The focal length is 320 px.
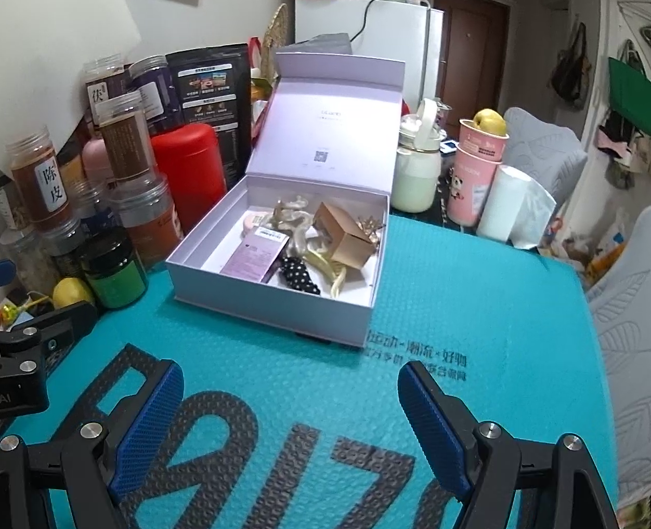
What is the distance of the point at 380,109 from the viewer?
0.482 m

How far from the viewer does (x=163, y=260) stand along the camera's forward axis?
1.233 feet

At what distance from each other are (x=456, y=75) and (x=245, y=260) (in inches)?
151.84

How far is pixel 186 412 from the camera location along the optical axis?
243 millimetres

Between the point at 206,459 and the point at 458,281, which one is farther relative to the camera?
the point at 458,281

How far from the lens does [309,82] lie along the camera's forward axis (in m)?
0.513

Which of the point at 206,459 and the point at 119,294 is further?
the point at 119,294

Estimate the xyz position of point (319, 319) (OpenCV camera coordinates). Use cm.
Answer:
(-0.6, 5.4, 30.7)

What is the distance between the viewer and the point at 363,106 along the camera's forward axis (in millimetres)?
486

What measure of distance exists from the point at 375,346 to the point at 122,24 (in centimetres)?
60.3

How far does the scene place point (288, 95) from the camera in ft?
1.664

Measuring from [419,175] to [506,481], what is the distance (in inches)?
19.20

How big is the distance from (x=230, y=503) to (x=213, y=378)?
0.122 m

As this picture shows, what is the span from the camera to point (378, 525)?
0.182 m

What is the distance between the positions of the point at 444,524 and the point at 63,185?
51.5 cm

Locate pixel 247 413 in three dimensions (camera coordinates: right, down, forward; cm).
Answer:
(-6.5, 13.0, 25.1)

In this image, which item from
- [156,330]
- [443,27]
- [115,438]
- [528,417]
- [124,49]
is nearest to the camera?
[115,438]

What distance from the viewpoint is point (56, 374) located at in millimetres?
241

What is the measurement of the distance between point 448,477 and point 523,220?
0.515 m

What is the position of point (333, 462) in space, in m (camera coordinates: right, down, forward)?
(0.010, 0.159, 0.224)

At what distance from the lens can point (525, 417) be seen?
0.253m

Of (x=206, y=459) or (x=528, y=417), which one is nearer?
(x=206, y=459)

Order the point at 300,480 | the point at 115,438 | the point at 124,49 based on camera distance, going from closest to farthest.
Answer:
the point at 115,438 < the point at 300,480 < the point at 124,49
